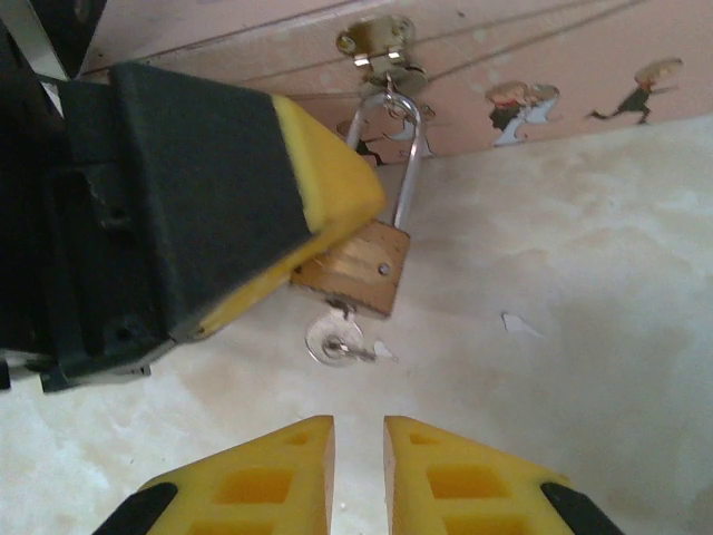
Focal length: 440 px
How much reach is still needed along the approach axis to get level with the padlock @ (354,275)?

Still 1.5in.

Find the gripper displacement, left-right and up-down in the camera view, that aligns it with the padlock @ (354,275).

Needs 0.0in left and 0.8in up to point at the padlock @ (354,275).

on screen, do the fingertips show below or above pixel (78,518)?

The fingertips appear above pixel (78,518) in the frame.

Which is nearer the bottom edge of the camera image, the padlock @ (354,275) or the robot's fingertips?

The robot's fingertips are nearer the bottom of the camera image than the padlock @ (354,275).

